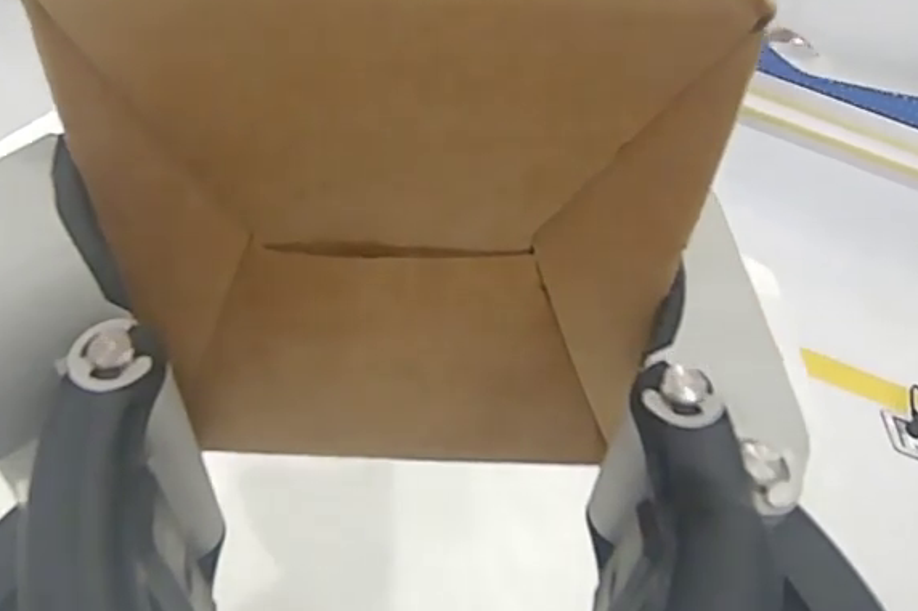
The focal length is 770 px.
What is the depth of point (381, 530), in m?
0.352
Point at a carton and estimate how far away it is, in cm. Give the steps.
Location: (395, 135)
Edge pixels: (64, 122), (721, 154)
Span in pixels = sqrt((721 - 64)**2 + (154 - 122)**2) = 658 px
True span ~ 8.2 cm
Distance from the camera = focal length * true span / span in pixels = 770 * 8.2 / 658 = 9.6 cm
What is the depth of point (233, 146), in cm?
9.8
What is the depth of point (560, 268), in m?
0.108
